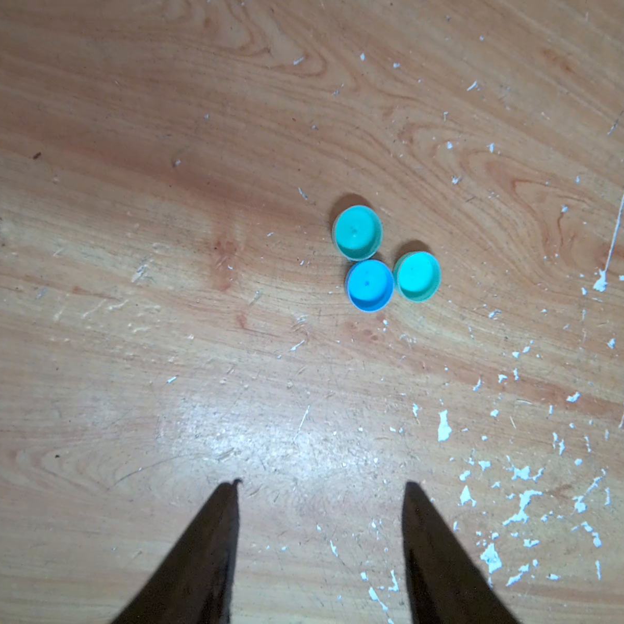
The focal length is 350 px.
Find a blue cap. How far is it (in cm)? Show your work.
Pixel: (368, 286)
Edges: (351, 267), (387, 303)
Apparent size = √((387 - 351)² + (303 - 267)²) = 51 px
Actual size ≈ 2.8 cm
Depth = focal length · actual size / apparent size = 350 · 2.8 / 51 = 19.2 cm
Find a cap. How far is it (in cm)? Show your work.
Pixel: (418, 276)
Edges: (412, 252), (424, 301)
Apparent size = √((424 - 412)² + (301 - 252)²) = 50 px
Actual size ≈ 2.8 cm
Depth = focal length · actual size / apparent size = 350 · 2.8 / 50 = 19.6 cm
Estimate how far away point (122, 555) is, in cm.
18.8
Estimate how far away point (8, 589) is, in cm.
17.8
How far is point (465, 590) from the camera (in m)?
0.06
